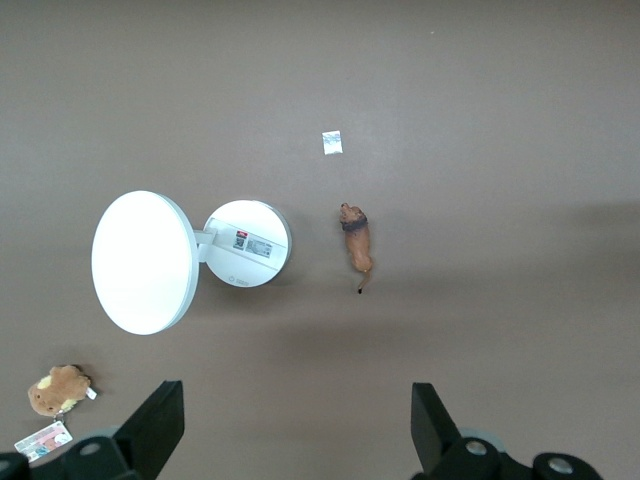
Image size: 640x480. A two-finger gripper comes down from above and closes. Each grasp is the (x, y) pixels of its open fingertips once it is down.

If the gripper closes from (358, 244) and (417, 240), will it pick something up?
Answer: No

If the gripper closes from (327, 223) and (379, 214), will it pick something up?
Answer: Yes

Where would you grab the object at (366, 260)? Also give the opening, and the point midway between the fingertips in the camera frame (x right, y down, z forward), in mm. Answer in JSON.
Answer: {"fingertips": [[333, 235], [377, 225]], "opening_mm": 57, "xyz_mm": [41, -18, 494]}

